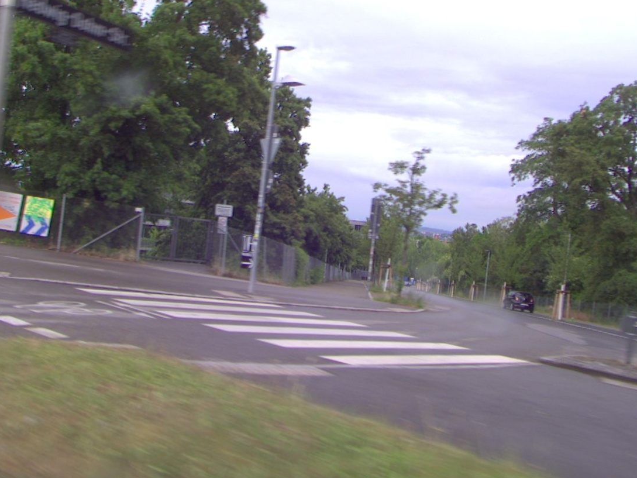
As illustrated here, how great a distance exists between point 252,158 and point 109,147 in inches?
601

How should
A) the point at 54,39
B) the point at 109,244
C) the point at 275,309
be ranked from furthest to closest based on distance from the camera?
the point at 109,244 > the point at 275,309 > the point at 54,39

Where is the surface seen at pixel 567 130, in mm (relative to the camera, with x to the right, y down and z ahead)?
(17890, -7532, 42054)

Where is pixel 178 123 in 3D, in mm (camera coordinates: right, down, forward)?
(-4265, -3369, 17290)

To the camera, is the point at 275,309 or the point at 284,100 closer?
the point at 275,309

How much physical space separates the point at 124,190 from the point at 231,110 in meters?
4.30

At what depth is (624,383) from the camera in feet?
30.6

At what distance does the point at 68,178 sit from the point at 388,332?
393 inches

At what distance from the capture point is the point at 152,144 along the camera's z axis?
17310 millimetres

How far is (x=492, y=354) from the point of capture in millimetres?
10443

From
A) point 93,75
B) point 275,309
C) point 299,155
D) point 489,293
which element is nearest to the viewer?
point 275,309

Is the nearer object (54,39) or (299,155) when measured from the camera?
(54,39)

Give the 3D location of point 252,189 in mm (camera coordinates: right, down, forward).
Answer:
(-3441, -2457, 29492)

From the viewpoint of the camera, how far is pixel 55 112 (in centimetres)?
1703

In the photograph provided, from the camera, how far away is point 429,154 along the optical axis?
21.7m

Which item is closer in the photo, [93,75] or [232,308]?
[232,308]

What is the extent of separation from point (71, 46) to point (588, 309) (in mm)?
46718

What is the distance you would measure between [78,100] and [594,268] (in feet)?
124

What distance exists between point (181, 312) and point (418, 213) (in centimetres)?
1385

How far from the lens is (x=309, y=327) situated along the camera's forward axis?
33.7 feet

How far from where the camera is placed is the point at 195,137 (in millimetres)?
20889

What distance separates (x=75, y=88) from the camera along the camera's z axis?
15.4 meters

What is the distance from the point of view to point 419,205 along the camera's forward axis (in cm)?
2136
